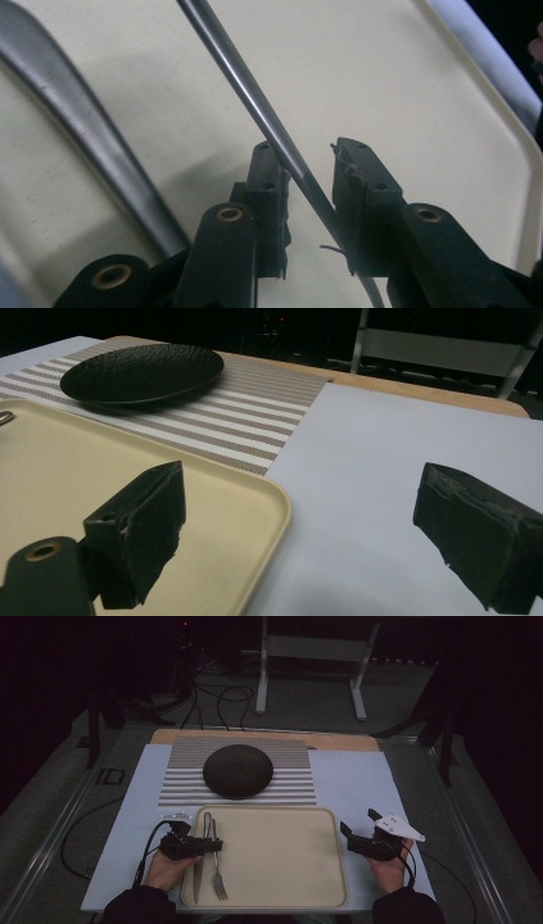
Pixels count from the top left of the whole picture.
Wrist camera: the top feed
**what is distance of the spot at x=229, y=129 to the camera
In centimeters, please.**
13.0 cm

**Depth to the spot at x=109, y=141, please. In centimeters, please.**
10.1 cm

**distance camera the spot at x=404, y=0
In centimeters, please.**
32.1 cm

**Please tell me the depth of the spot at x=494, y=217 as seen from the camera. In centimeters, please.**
22.5 cm

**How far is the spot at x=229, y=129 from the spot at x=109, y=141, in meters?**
0.045 m

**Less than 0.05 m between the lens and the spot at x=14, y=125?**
no

